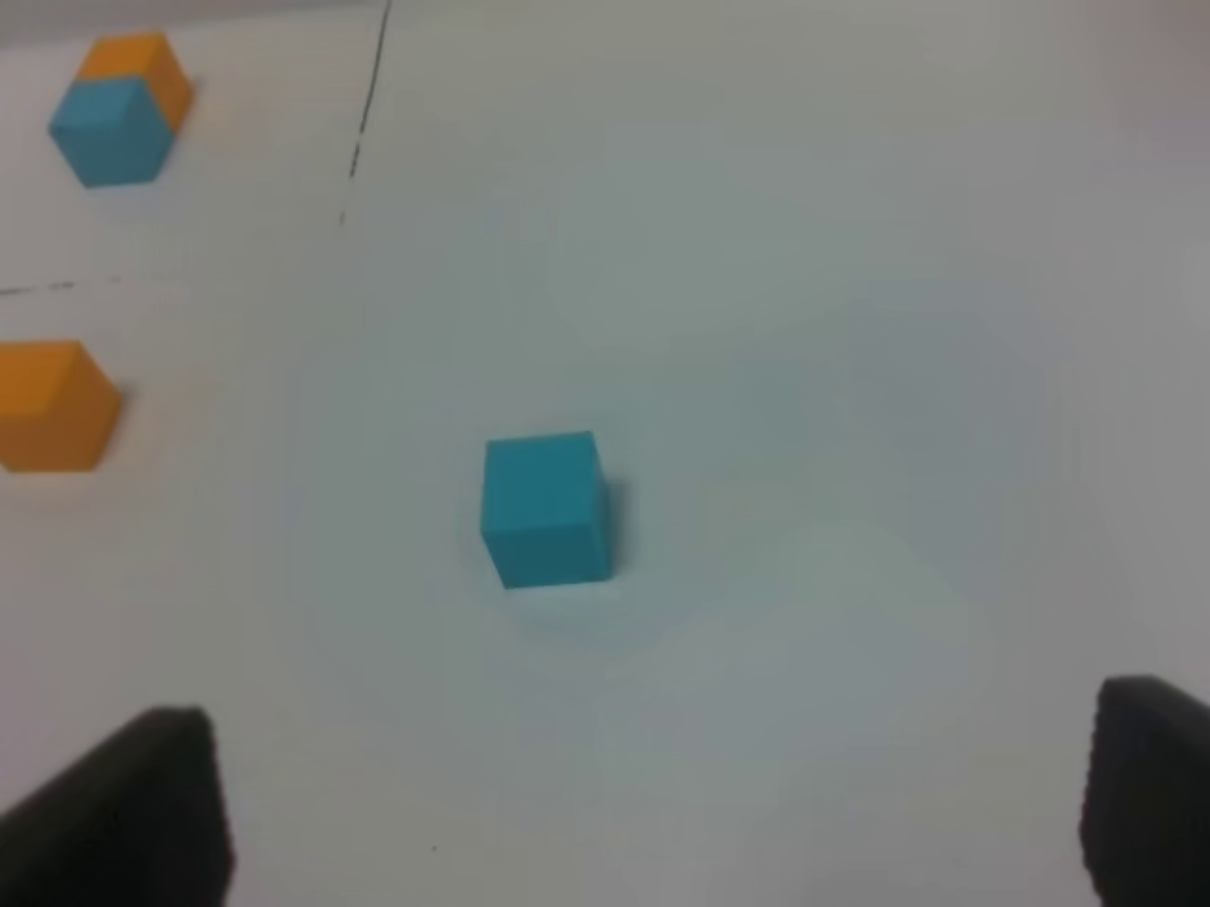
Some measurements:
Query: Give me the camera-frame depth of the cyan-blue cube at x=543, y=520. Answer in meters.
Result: Approx. 0.389 meters.
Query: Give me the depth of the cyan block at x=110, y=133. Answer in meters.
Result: Approx. 0.572 meters.
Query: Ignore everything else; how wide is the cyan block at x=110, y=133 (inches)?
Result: Approx. 2.2 inches.
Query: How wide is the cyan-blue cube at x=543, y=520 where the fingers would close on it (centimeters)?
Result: Approx. 4.6 centimeters.
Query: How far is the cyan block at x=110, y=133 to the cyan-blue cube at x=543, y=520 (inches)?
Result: Approx. 13.4 inches.
